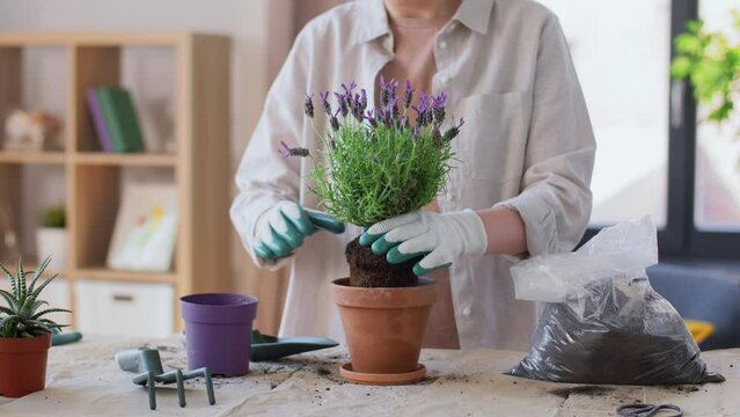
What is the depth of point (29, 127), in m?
3.715
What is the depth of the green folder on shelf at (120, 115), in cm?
354.9
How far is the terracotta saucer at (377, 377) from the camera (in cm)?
150.8
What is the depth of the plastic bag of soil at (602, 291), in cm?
150.1
